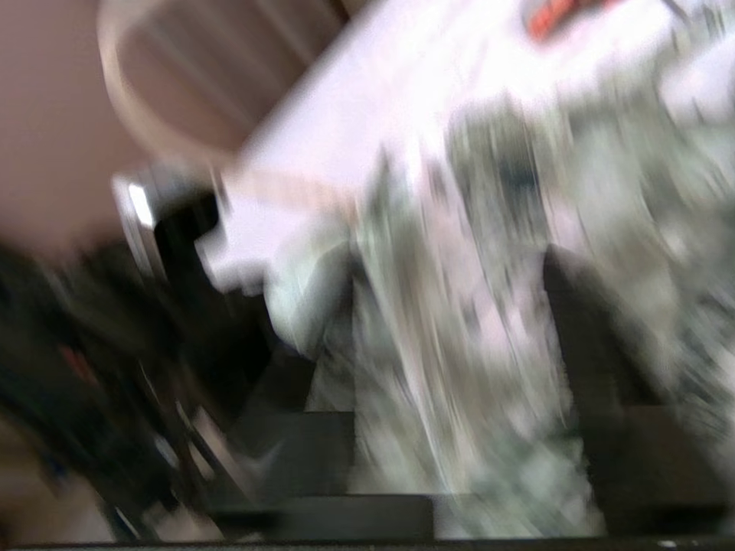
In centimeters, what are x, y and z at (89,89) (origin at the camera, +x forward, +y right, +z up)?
(139.8, -74.4, 50.1)

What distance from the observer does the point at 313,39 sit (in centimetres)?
166.6

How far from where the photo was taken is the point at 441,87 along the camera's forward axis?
32.62 inches

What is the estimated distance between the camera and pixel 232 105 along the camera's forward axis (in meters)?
1.63

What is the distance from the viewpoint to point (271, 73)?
5.407 ft

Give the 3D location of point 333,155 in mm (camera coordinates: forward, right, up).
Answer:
(905, -60, 217)

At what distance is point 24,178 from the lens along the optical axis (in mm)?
1412

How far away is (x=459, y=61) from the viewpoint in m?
0.83

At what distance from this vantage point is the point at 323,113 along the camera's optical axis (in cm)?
96.7

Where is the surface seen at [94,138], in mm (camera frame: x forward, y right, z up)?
(1461, -765, 388)

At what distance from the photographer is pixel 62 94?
1369 mm

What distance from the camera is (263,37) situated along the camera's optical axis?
157.9 cm

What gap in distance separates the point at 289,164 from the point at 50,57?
2.687 feet
